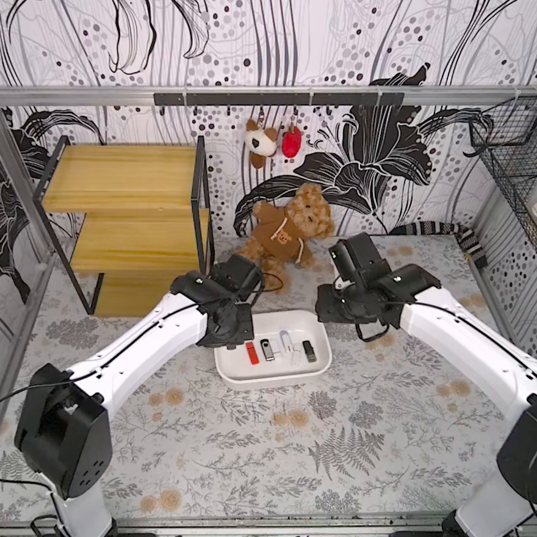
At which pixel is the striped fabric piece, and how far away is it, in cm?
(467, 235), 123.1 cm
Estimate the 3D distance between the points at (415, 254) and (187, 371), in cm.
69.2
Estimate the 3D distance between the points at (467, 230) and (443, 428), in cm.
58.8
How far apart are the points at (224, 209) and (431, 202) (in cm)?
55.2
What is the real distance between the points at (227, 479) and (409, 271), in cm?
51.2
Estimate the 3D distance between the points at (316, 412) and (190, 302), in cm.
47.3
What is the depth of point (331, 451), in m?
0.871
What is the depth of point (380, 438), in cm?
88.4
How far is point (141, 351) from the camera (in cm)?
51.5
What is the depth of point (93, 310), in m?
1.071
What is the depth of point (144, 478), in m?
0.842
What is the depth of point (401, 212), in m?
1.217
